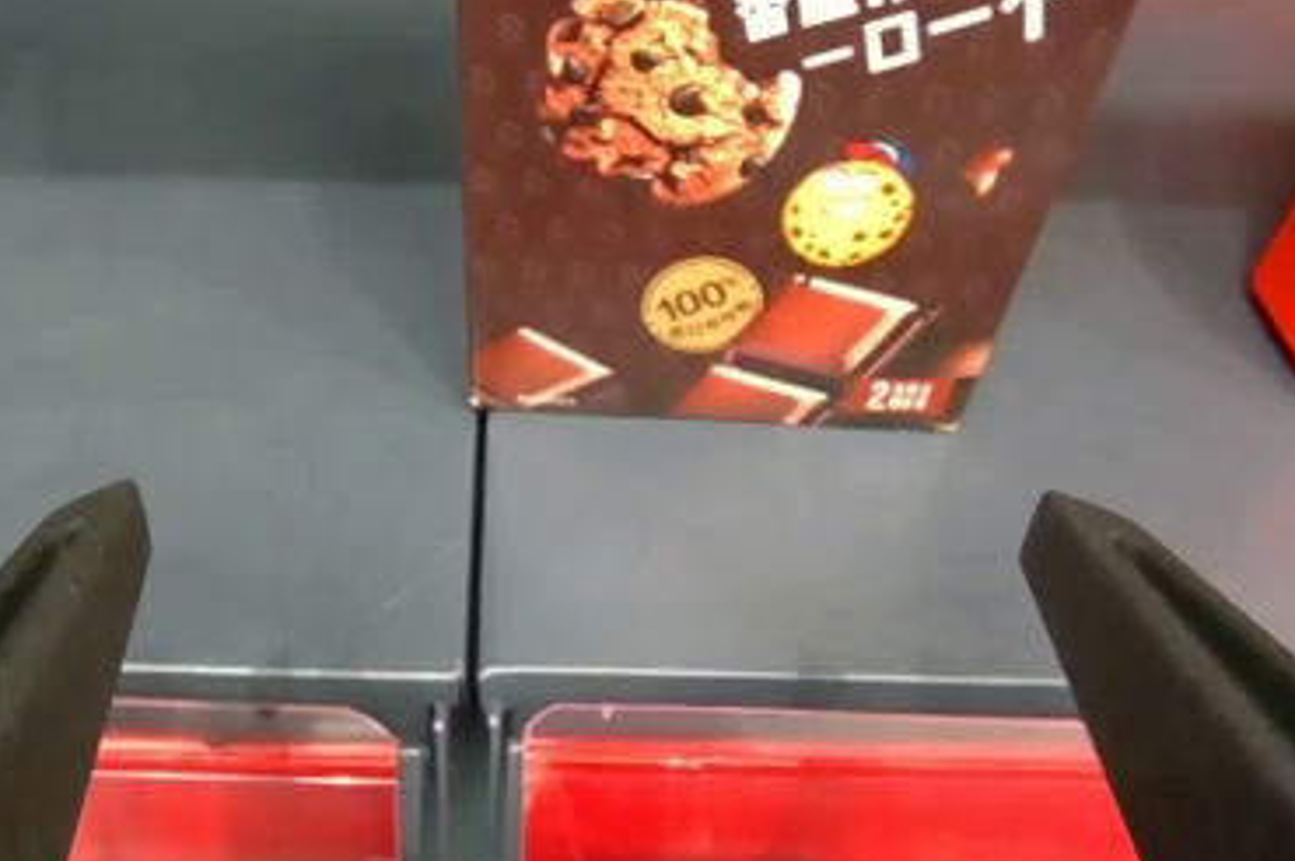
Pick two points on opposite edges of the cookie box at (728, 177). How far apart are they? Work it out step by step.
Real size ≈ 9.4 cm
Edge pixels: (465, 175), (1067, 180)
Size in pixels = √((1067 − 465)² + (180 − 175)²) = 602 px
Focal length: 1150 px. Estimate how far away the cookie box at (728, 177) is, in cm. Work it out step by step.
Depth = focal length × real size / size in pixels = 1150 × 9.4 / 602 = 18.0 cm
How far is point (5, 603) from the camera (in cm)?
9.9
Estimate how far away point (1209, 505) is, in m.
0.21
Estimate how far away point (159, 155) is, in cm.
27.0
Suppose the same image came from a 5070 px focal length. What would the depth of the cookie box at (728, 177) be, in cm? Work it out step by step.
Depth = focal length × real size / size in pixels = 5070 × 9.4 / 602 = 79.2 cm
